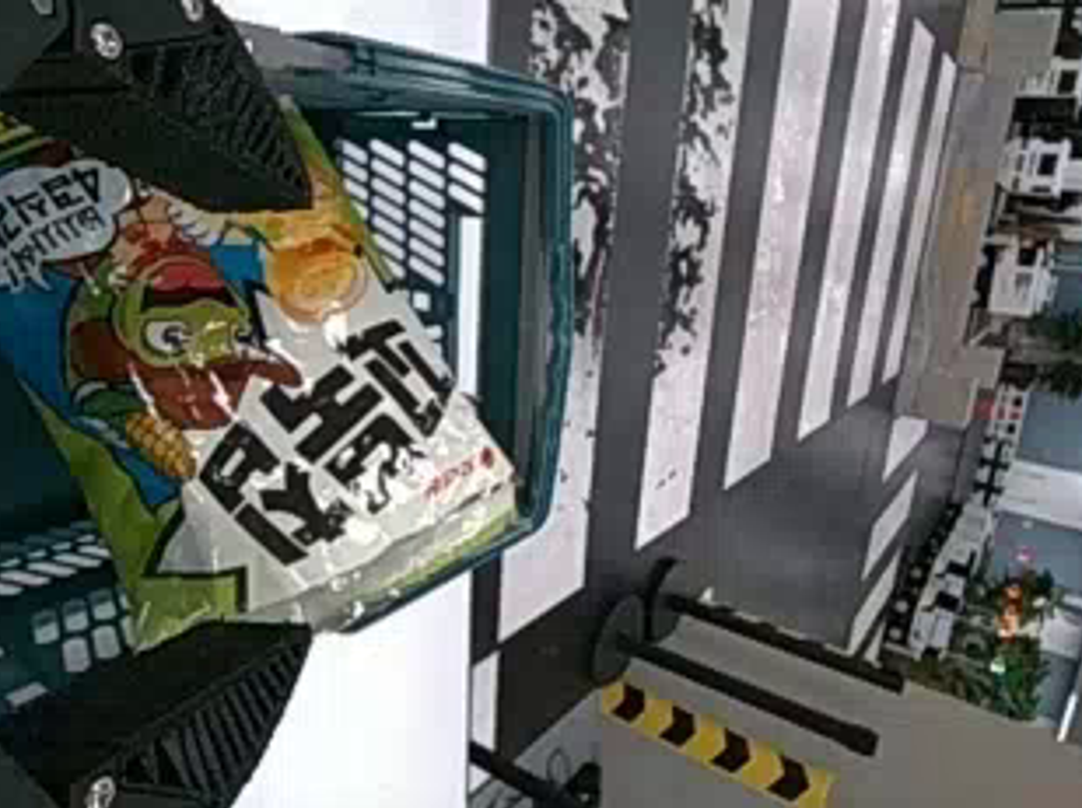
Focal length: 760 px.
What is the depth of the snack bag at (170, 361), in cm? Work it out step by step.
Physical size ≈ 13.3 cm
Endpoints: (47, 424), (375, 259)
Size in the image = √((375 - 47)² + (424 - 259)²) = 367 px
Distance = focal length · physical size / size in the image = 760 · 13.3 / 367 = 27.5 cm
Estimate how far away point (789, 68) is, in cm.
281.4
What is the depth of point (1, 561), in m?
0.286
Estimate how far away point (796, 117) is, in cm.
299.3
